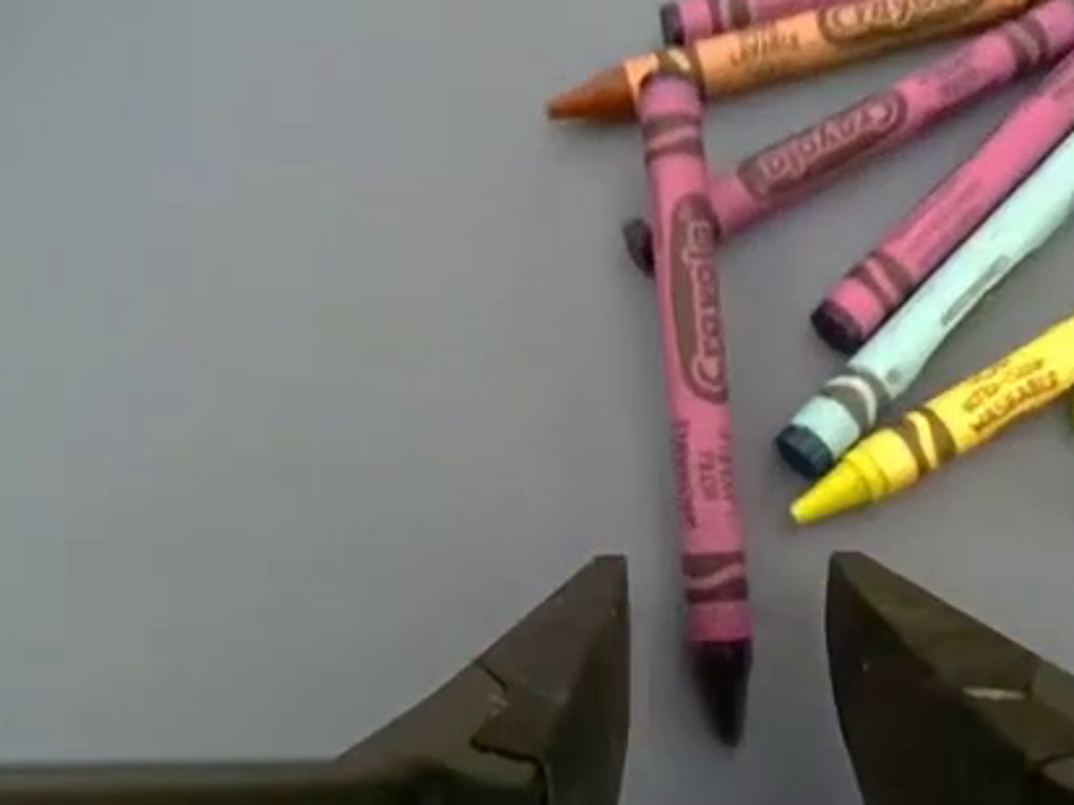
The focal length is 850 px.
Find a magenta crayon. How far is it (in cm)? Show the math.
Location: (668, 97)
Endpoints: (668, 73), (730, 742)
Apparent size = sqrt((730 - 668)**2 + (742 - 73)**2) = 672 px
Real size ~ 9.3 cm
Depth = focal length * real size / apparent size = 850 * 9.3 / 672 = 11.8 cm
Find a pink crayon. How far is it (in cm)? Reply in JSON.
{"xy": [1041, 123], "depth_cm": 12.7}
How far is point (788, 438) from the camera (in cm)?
11.7
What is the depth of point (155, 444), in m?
0.13
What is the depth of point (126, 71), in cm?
14.4
